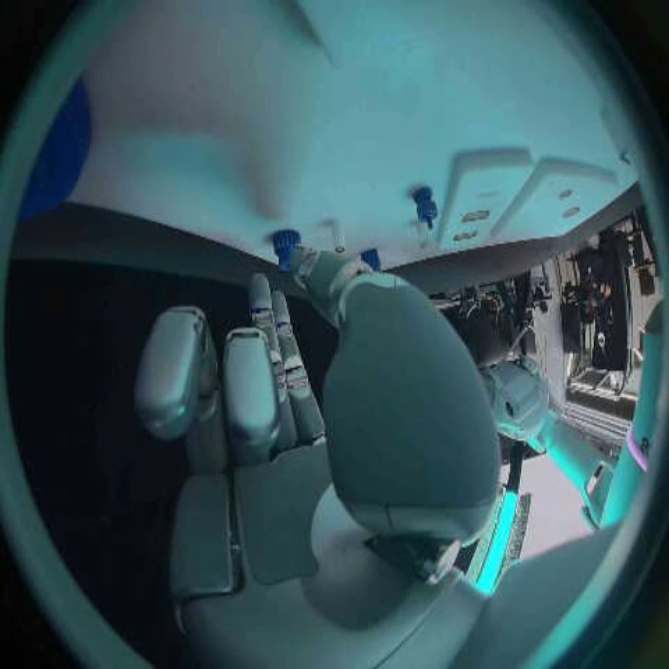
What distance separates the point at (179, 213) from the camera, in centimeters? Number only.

8.4

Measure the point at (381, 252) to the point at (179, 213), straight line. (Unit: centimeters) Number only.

20.1

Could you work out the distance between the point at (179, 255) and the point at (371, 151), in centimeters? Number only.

17.2

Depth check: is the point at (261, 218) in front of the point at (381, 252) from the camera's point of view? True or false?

true

